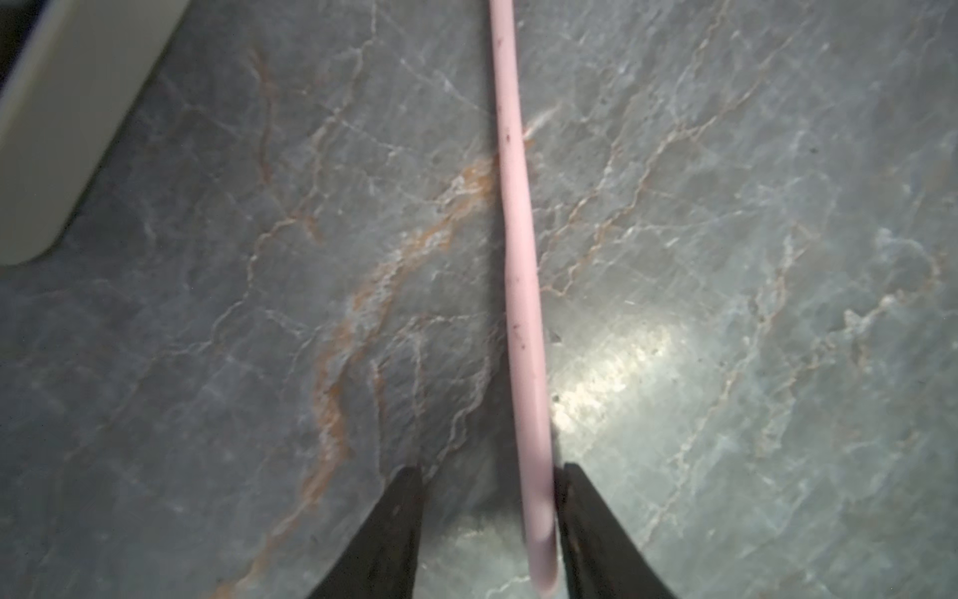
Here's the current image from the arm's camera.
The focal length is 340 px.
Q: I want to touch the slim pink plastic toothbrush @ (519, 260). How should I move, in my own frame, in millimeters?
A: 10 to the right, 55 up, 22 forward
